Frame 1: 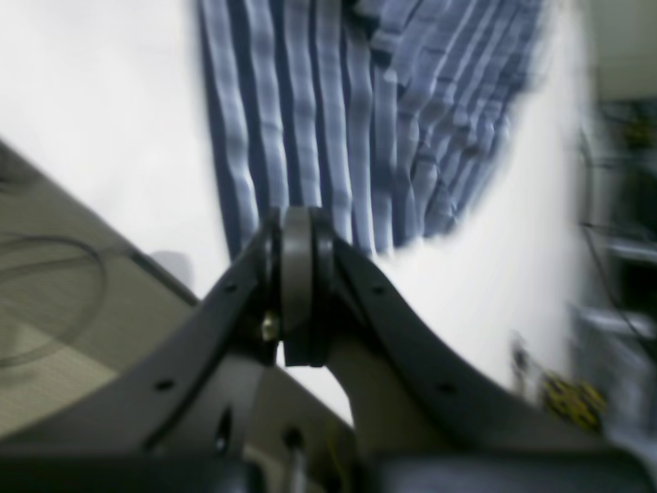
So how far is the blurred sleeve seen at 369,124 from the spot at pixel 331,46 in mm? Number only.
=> 58
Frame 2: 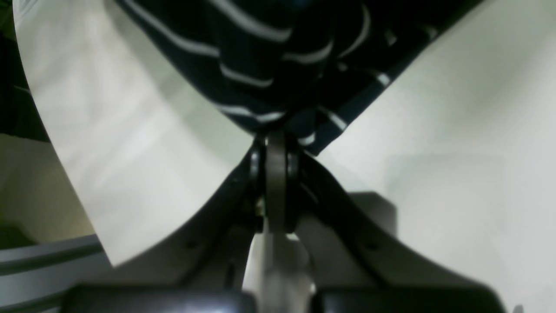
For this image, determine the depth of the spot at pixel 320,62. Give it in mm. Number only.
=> 113
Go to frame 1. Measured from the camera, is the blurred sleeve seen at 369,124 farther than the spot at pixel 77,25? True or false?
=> True.
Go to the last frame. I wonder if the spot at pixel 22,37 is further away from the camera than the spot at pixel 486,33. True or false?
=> True.
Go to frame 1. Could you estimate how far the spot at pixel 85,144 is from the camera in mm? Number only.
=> 134
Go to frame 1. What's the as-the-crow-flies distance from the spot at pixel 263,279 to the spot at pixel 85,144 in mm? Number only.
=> 99
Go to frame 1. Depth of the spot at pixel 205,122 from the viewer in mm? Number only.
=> 170
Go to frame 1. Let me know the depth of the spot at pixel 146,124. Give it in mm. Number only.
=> 150
